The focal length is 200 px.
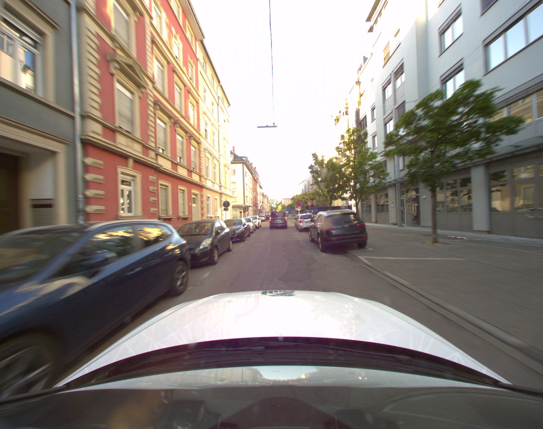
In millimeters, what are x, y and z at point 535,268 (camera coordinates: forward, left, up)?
(4504, -5764, -1215)

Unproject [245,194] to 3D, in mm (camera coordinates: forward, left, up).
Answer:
(43453, 6356, 3951)

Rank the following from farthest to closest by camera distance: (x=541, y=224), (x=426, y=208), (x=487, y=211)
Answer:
1. (x=426, y=208)
2. (x=487, y=211)
3. (x=541, y=224)

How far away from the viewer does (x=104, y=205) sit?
7.48 m

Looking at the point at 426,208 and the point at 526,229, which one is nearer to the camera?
the point at 526,229

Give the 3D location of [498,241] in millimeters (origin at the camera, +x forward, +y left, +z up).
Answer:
(7514, -8252, -1044)

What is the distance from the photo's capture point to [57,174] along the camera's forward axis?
20.0ft

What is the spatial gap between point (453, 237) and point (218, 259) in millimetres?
10209

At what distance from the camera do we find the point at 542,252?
18.1 feet

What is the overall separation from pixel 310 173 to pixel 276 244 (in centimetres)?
1431

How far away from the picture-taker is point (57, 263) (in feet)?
6.83

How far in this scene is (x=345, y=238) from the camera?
7695mm

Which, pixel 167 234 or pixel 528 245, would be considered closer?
pixel 167 234

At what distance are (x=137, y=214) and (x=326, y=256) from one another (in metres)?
8.55

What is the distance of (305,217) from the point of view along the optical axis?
57.2 feet

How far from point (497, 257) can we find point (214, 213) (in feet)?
65.5

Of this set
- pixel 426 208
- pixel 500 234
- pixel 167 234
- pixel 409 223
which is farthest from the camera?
pixel 409 223

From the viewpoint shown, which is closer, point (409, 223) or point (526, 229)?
point (526, 229)

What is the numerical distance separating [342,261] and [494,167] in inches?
371

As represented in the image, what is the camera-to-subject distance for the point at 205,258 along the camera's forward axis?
6.36 meters

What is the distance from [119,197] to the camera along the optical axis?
8208mm

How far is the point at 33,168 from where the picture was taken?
20.1 feet

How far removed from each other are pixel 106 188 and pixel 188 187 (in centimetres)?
756
